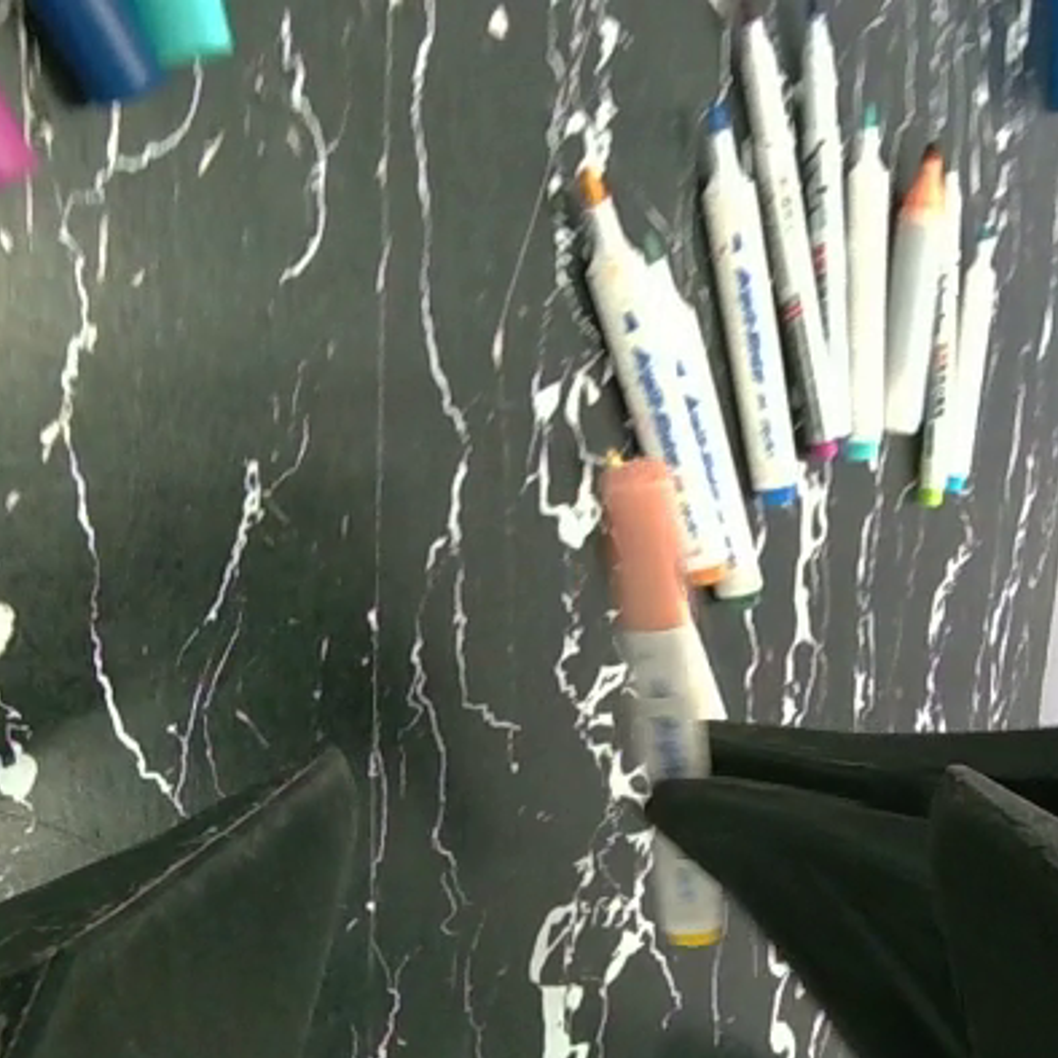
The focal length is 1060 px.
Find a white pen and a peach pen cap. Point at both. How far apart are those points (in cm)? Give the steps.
White pen: at (729, 200), depth ≈ 26.9 cm
Peach pen cap: at (640, 495), depth ≈ 18.2 cm
Difference across the image ≈ 9.2 cm
Depth difference = 26.9 − 18.2 = 8.7 cm
Distance = √(difference across the image² + depth difference²) = √(9.2² + 8.7²) = 12.7 cm
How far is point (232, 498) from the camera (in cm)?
17.2
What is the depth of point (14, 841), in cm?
15.1
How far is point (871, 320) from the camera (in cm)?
34.8
